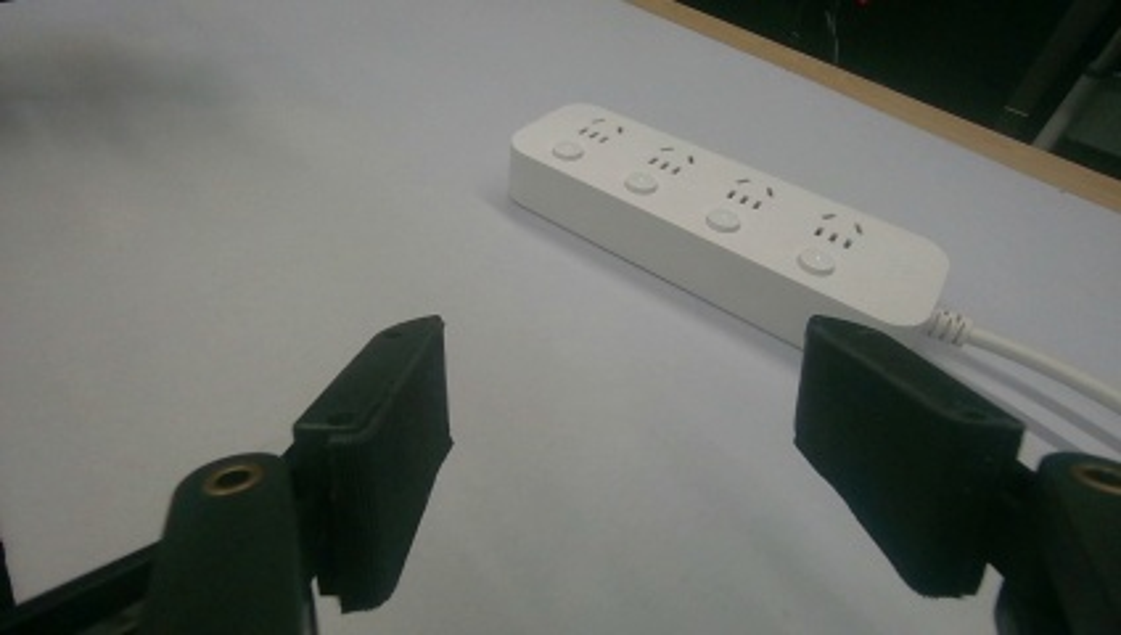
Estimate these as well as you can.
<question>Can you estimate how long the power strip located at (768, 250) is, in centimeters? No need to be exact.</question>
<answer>It's 19 cm long.</answer>
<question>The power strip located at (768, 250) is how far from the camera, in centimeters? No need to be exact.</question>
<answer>23 cm.</answer>
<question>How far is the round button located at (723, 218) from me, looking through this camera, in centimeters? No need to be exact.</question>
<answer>Depth: 25 cm.</answer>
